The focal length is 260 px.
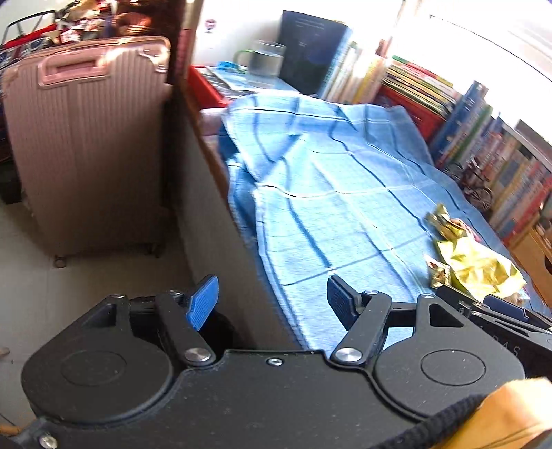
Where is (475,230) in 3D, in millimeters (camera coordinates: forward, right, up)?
(432, 434, -28)

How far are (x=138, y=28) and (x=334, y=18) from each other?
61.4 centimetres

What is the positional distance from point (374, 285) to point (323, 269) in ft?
0.20

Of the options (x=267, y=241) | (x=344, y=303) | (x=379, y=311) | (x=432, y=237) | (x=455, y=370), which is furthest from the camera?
(x=432, y=237)

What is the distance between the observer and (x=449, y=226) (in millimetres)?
349

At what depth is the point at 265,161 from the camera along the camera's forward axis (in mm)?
368

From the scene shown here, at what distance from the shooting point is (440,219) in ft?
1.18

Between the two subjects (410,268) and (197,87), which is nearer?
(410,268)

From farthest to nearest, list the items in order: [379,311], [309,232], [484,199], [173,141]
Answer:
[173,141] → [484,199] → [309,232] → [379,311]

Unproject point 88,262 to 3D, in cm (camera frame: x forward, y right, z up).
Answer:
(80.8, -73.0, -17.5)

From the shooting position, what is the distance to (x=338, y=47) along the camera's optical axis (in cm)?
46.7

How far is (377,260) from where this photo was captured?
0.28 metres

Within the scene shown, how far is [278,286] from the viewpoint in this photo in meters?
0.23

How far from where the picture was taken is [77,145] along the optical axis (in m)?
0.51

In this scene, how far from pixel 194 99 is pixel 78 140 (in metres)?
0.34

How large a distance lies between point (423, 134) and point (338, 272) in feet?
1.86

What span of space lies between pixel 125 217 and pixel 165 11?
708 mm

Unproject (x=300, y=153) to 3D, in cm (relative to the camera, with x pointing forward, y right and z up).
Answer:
(37.3, 3.8, 9.6)

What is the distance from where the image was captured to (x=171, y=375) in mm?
49

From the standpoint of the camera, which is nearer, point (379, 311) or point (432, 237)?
point (379, 311)

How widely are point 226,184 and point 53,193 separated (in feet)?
2.11

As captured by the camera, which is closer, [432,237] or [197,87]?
[432,237]

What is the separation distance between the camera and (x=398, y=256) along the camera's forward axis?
0.30 m
